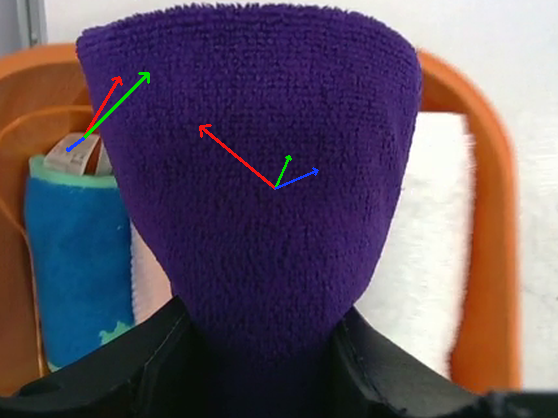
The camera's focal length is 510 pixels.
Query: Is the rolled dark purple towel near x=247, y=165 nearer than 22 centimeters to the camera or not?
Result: yes
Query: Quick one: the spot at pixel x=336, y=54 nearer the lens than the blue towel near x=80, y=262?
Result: yes
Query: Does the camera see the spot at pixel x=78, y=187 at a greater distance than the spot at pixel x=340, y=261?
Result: yes
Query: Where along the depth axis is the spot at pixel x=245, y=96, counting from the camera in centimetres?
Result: approximately 9 centimeters
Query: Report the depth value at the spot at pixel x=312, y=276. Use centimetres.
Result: approximately 10 centimeters
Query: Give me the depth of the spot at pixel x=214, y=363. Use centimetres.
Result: approximately 11 centimeters
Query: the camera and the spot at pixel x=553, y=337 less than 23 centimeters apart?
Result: no
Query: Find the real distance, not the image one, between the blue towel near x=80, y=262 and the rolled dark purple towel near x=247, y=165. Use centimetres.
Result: approximately 23 centimeters
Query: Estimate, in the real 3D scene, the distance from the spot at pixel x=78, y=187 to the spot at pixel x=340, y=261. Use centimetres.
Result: approximately 22 centimeters
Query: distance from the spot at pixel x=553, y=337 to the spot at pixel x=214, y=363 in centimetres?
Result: approximately 40 centimeters
